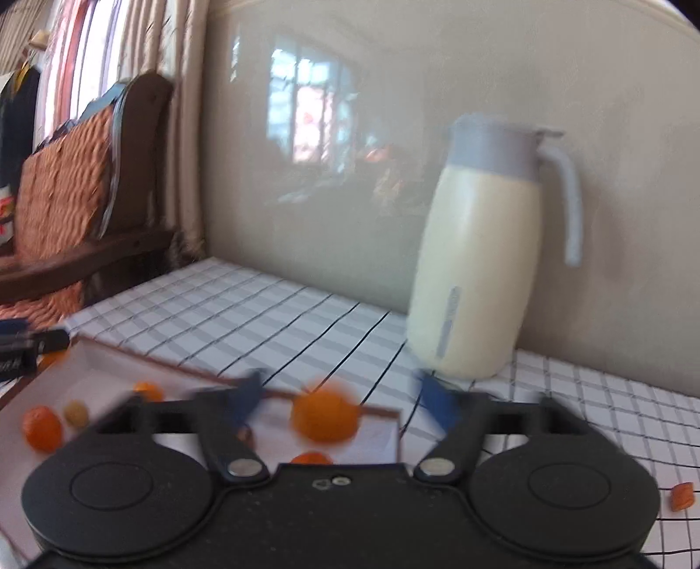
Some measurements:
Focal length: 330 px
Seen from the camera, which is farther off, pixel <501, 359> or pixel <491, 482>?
Pixel <501, 359>
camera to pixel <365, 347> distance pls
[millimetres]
Approx. 388 mm
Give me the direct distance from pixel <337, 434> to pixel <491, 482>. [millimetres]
Approx. 84 mm
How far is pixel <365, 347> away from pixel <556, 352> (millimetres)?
Approx. 287 mm
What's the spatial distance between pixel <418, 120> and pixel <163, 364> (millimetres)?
Approx. 428 mm
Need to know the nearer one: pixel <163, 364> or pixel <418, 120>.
Pixel <163, 364>
